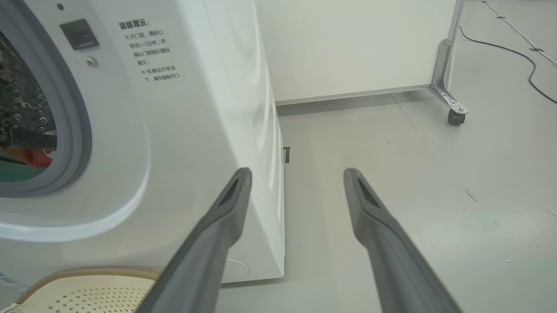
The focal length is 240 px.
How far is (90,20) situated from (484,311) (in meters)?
0.596

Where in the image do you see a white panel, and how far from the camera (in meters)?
(356,38), 0.669 meters

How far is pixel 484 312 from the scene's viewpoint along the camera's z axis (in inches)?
13.58

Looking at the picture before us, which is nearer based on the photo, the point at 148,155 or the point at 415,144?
the point at 148,155

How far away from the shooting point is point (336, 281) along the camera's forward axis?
1.380ft

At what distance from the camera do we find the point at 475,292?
0.369 meters

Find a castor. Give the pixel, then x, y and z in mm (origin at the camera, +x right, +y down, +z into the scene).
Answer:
(455, 117), at (525, -116, 673)

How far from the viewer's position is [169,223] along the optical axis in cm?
29.6

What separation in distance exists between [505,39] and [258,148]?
1543 millimetres

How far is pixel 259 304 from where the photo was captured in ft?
1.352

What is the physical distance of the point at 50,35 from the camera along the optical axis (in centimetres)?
16.9

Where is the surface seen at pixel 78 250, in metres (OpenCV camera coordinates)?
(-0.284, 0.134, 0.335)

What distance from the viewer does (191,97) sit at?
0.606 feet

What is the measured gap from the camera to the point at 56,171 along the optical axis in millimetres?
254

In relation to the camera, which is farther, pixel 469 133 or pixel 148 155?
pixel 469 133

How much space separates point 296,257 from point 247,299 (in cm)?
11.5

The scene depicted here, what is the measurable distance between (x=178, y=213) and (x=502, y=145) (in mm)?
796

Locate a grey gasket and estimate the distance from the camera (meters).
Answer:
[77, 139], 0.228 meters

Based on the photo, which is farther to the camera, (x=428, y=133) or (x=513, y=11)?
(x=513, y=11)

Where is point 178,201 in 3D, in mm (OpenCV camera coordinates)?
(-112, 51, 269)
